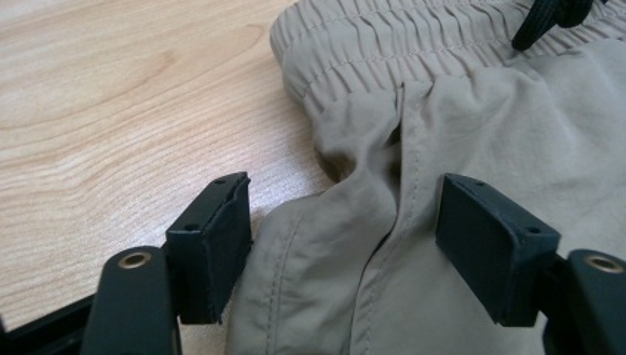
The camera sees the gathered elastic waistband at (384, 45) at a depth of 11.8 centimetres.
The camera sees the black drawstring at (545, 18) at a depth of 11.6 centimetres.
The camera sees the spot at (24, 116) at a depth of 12.6 centimetres.
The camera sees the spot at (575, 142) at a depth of 10.6 centimetres.
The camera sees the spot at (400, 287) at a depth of 8.7 centimetres.
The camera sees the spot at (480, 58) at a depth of 12.8 centimetres.
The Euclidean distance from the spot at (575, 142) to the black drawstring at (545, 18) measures 4.8 centimetres.
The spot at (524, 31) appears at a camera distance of 12.2 centimetres.
